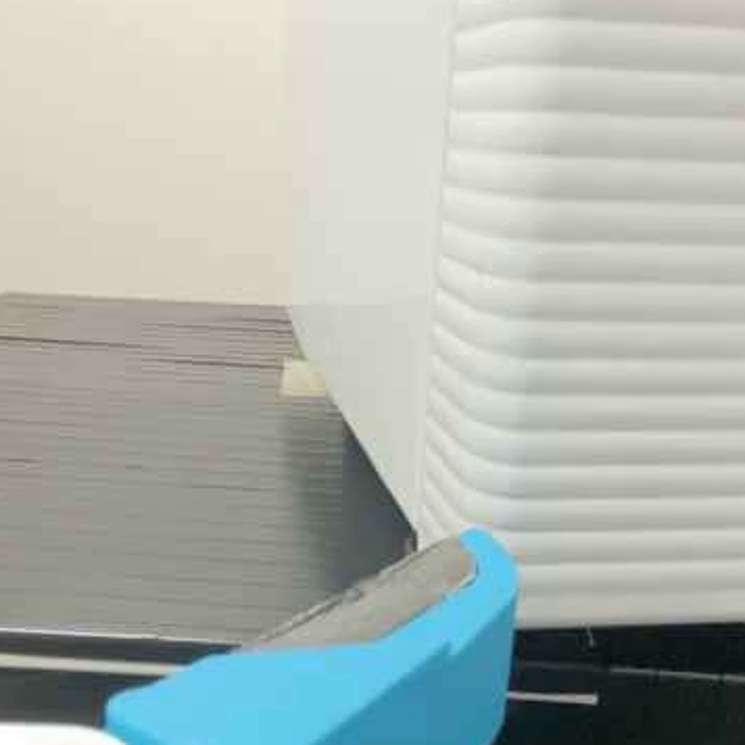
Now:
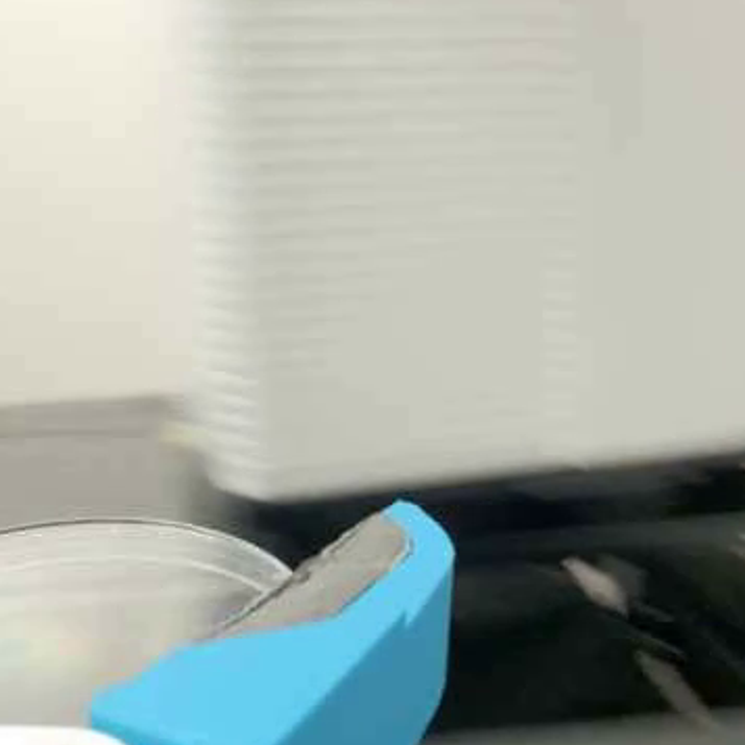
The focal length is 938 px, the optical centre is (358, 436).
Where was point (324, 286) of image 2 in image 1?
[653, 294]
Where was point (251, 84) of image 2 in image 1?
out of view
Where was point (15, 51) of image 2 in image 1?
out of view
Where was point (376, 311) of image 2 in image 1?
[730, 345]
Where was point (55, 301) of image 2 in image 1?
[124, 191]
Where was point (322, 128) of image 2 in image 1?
[714, 8]
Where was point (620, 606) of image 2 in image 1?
out of view
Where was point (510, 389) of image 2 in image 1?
out of view
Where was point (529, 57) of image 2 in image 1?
out of view
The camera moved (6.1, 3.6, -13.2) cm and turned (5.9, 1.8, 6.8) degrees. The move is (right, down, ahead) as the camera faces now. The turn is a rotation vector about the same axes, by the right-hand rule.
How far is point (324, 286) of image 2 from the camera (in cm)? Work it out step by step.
Same point in image 1: (653, 294)
Lens distortion: small
With the camera's turn undone = (653, 294) rotated by (-5.9, -1.8, -6.8) degrees = (605, 361)
Disparity in x = 605 - 324 = 281 px
Pixels from centre = 605 - 358 = 247 px
Depth = (focal length * move right - pixels from centre * move ahead) / disparity = (938 * 6.1 - 247 * (-13.2)) / 281 = (5721.8 - (-3260.4)) / 281 = 8982.2 / 281 = 32.0 cm
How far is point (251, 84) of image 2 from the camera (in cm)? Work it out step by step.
Same point in image 1: out of view, so can't triangulate
Depth: about 30.3 cm
